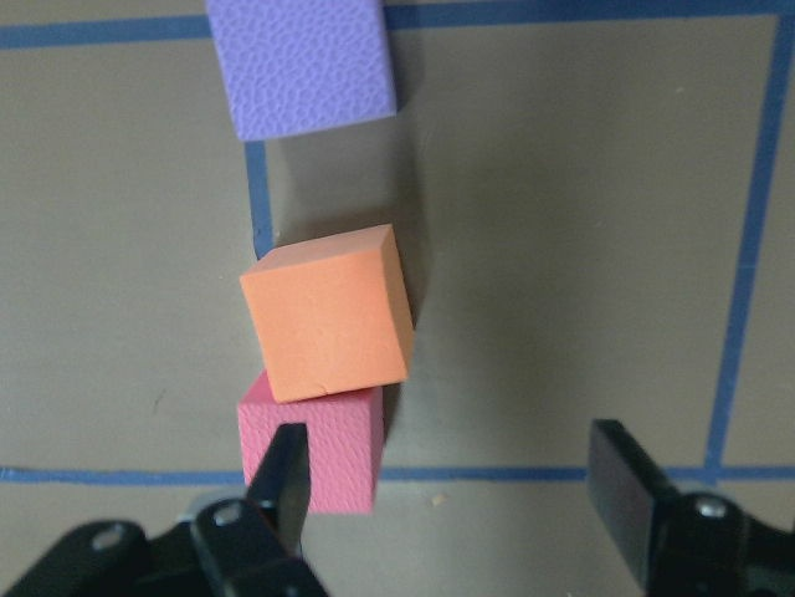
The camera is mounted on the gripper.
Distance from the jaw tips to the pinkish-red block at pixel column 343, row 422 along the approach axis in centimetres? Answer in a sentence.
That'd be 9.3 cm.
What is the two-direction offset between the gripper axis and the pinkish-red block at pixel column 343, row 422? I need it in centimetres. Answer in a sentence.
It's 4.2 cm left and 3.7 cm down in the gripper's frame.
